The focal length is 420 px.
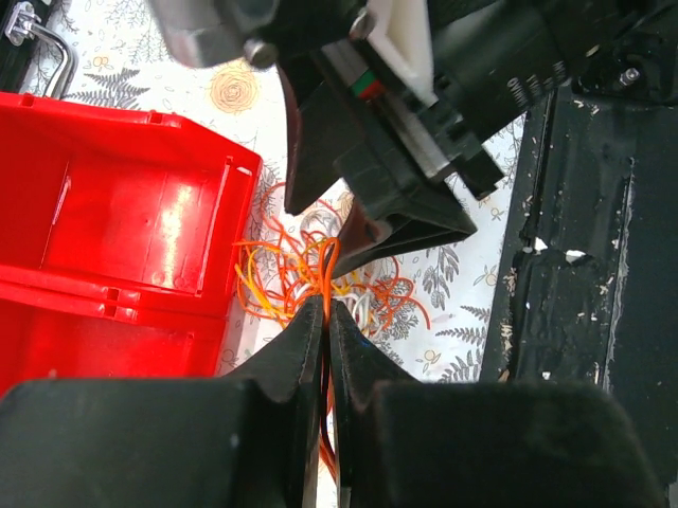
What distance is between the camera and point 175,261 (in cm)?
32.6

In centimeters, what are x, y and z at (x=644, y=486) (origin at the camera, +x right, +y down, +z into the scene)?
(2.3, 1.6, 3.0)

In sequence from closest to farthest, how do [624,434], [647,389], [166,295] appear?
[624,434] → [166,295] → [647,389]

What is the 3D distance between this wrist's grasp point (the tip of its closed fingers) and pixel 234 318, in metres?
0.187

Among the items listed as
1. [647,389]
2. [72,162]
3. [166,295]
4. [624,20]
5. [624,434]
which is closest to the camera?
[624,434]

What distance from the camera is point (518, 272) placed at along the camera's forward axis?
0.316 meters

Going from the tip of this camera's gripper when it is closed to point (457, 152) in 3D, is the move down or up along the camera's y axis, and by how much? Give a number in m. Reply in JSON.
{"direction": "up", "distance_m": 0.046}

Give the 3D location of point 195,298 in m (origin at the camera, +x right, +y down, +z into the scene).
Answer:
(-0.088, 0.027, 0.272)

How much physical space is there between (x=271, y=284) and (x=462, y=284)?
0.145 metres

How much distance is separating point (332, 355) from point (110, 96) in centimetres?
35.2

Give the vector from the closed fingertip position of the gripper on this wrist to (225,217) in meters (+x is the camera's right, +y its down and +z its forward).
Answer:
(-0.071, -0.046, 0.137)

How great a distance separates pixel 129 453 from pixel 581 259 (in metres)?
0.347

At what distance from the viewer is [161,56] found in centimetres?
34.9

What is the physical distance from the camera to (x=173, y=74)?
34.7 centimetres

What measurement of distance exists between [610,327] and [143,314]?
32.3cm

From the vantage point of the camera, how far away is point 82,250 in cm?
33.1

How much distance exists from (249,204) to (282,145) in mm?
65

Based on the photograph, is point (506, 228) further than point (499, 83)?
Yes

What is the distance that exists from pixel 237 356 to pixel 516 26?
0.272 m

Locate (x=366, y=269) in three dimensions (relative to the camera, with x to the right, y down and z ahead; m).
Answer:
(0.027, 0.009, 0.317)

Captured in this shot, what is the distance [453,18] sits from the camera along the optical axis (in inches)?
4.87

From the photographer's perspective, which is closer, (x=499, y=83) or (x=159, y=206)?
(x=499, y=83)

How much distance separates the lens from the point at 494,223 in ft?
1.037

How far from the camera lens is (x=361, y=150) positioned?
116 mm

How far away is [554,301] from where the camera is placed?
310 millimetres

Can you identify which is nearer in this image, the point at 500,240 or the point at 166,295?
the point at 166,295

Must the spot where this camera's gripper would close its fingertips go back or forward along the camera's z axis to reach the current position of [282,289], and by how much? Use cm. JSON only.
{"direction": "forward", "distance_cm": 17.0}
